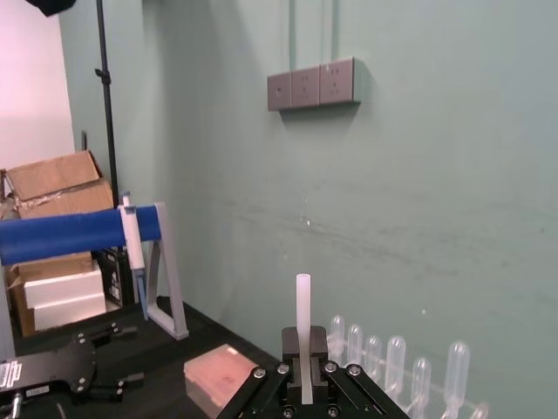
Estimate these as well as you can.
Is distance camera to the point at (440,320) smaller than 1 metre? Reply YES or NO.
YES

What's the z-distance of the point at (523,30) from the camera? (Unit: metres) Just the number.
0.528

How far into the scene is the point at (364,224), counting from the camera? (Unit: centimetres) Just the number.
77.8

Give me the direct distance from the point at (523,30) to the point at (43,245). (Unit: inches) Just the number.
32.9

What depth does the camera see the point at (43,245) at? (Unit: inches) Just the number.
21.9

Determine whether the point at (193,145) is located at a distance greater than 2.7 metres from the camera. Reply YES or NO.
NO

